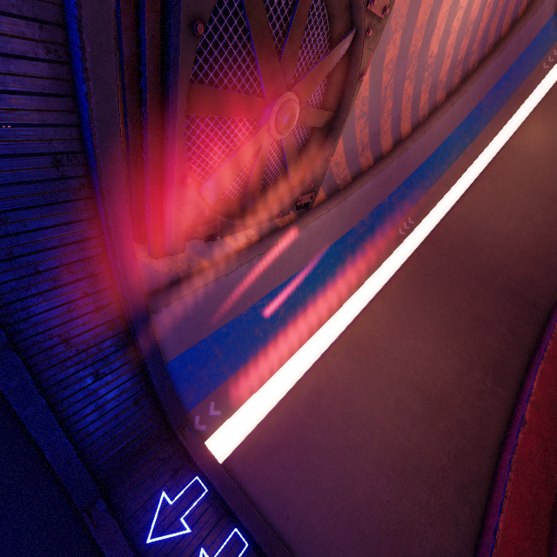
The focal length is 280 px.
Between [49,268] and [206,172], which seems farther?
[206,172]

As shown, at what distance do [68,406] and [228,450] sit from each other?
4499 millimetres

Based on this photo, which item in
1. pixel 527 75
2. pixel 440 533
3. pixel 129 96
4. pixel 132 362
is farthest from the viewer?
pixel 527 75

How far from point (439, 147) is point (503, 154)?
4.85 meters

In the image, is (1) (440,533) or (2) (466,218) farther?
(2) (466,218)

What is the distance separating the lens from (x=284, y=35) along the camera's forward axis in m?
5.27

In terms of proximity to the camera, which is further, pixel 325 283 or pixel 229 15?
pixel 325 283

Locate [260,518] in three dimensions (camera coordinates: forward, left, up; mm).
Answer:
(6352, 407, -5468)

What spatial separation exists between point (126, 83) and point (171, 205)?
1829 mm

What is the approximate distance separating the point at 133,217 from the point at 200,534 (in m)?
6.92

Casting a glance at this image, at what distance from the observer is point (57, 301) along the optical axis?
4867mm

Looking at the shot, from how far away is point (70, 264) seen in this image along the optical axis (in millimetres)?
4773

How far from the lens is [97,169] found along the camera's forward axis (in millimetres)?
4082

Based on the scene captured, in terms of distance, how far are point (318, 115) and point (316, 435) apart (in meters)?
9.23

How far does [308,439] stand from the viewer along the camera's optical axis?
8516 millimetres

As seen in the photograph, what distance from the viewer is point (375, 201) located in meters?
13.5

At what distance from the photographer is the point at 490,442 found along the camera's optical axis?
31.2ft

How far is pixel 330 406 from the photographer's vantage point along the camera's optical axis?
30.6 ft

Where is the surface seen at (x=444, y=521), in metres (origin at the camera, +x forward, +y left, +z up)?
(7.82, -4.65, -6.83)

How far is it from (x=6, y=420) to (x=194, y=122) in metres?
6.44

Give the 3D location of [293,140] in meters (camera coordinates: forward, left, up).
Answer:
(6.84, -0.37, 3.39)

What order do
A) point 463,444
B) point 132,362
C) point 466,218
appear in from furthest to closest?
point 466,218
point 463,444
point 132,362

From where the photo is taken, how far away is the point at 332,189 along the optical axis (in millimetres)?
11625
